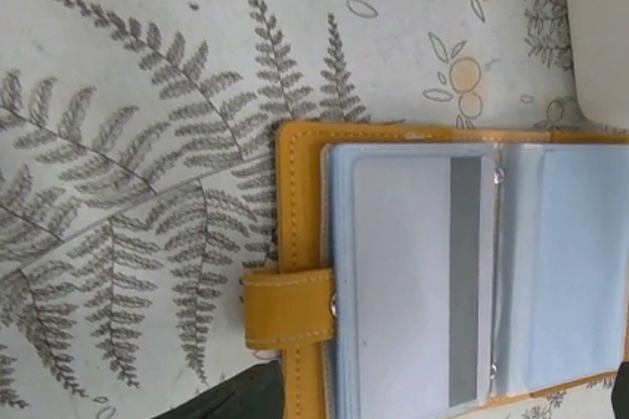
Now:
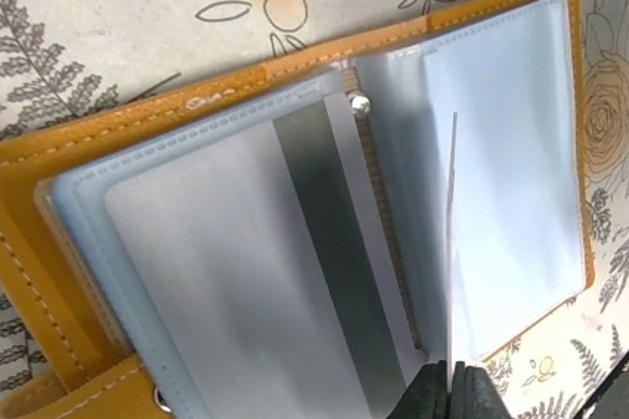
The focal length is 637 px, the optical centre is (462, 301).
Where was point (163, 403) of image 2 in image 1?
[334, 306]
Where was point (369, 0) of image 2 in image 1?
[518, 116]
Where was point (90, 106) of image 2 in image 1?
[355, 121]
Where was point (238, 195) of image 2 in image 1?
[419, 194]
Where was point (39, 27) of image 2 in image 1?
[348, 73]
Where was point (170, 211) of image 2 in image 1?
[382, 187]
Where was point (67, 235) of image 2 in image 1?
[328, 178]
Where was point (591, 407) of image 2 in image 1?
out of view
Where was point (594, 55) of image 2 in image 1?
out of view
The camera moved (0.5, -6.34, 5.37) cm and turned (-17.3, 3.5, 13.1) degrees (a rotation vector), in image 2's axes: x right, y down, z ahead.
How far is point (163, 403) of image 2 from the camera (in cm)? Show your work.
In image 1: (334, 306)
Lens distortion: small
With the camera's turn undone = (334, 306) rotated by (17.3, -3.5, -13.1) degrees = (269, 144)
Parallax in y = 144 - 403 = -259 px
Pixels from centre = 144 - 301 = -157 px
Depth = (focal length × move down - pixels from centre × move ahead) / parallax = (637 × (-6.34) - (-157) × 5.37) / (-259) = (-4038.58 - (-843.09)) / (-259) = -3195.49 / (-259) = 12.3 cm
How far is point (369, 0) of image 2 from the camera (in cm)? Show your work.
In image 1: (518, 116)
Lens distortion: small
With the camera's turn undone = (518, 116) rotated by (17.3, -3.5, -13.1) degrees = (410, -123)
Parallax in y = -123 - 0 = -123 px
Pixels from centre = -123 - 301 = -424 px
Depth = (focal length × move down - pixels from centre × move ahead) / parallax = (637 × (-6.34) - (-424) × 5.37) / (-123) = (-4038.58 - (-2276.88)) / (-123) = -1761.7 / (-123) = 14.3 cm
